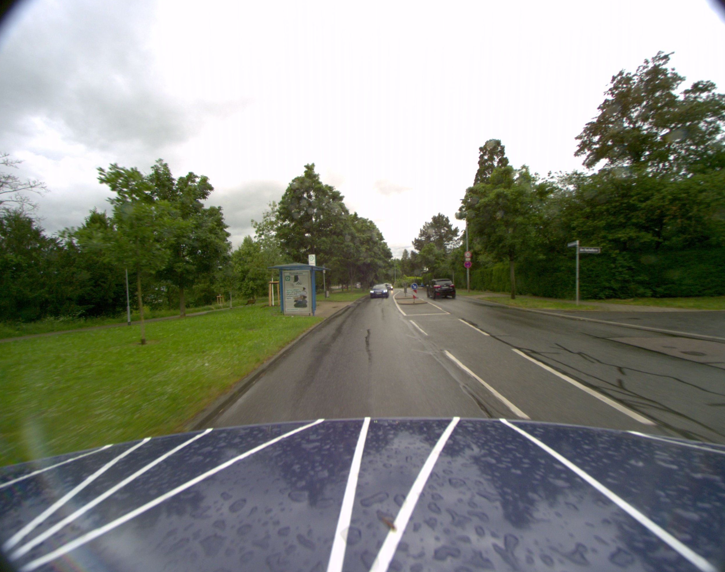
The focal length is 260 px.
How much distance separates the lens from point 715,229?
10359 millimetres

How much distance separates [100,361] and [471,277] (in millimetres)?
30365

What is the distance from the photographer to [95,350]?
7748 millimetres

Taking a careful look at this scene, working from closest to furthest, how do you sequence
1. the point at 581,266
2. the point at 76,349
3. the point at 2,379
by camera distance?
the point at 2,379 < the point at 76,349 < the point at 581,266

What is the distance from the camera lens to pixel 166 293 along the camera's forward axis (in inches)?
1157

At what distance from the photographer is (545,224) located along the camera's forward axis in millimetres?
16232

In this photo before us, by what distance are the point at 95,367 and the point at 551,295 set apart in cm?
2004

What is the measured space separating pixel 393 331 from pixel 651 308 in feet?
35.3

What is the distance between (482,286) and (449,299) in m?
8.29

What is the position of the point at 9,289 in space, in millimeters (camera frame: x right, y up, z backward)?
(-23626, -242, -18212)

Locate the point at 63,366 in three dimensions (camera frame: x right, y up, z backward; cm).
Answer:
(-648, -174, -587)

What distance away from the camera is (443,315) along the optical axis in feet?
38.5

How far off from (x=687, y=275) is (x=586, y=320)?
7213 millimetres

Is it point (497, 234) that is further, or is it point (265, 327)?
point (497, 234)

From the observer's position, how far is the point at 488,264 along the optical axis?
93.2ft

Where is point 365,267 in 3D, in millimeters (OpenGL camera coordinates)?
(560, 3286, -47939)

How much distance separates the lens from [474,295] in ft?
73.9

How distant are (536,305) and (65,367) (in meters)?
17.0

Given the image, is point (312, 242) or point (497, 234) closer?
point (497, 234)

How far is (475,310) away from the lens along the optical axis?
43.5 ft

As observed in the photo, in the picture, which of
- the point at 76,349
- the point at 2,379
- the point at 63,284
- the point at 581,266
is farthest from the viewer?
the point at 63,284

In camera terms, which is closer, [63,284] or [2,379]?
[2,379]

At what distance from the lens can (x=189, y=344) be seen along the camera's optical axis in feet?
23.7
